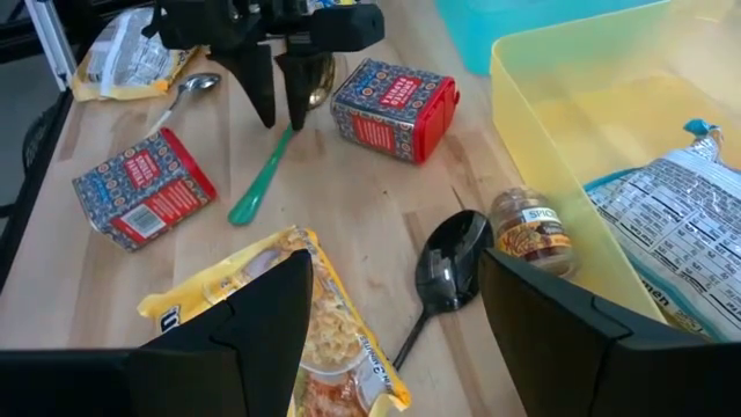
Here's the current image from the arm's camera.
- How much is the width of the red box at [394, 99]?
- Close to 9.3 centimetres.
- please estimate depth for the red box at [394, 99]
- 29.3 centimetres.
